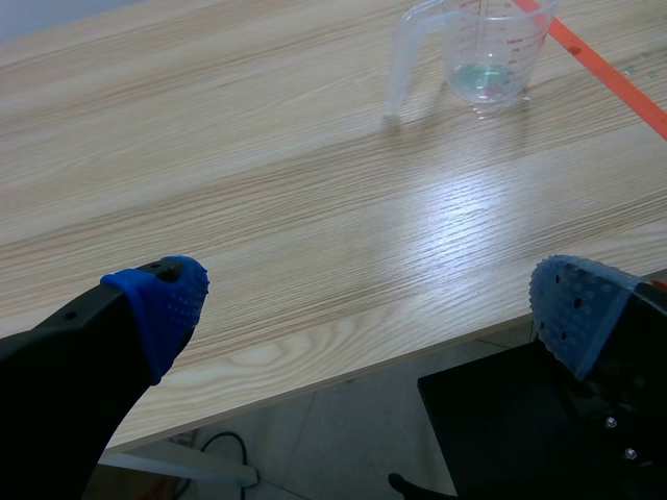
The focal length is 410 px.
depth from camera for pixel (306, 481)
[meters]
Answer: 0.860 m
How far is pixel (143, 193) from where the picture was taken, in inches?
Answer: 14.7 in
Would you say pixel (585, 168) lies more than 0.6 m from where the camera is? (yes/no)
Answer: no
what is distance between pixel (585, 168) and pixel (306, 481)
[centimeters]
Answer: 81.1 cm
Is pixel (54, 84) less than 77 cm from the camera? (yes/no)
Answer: yes
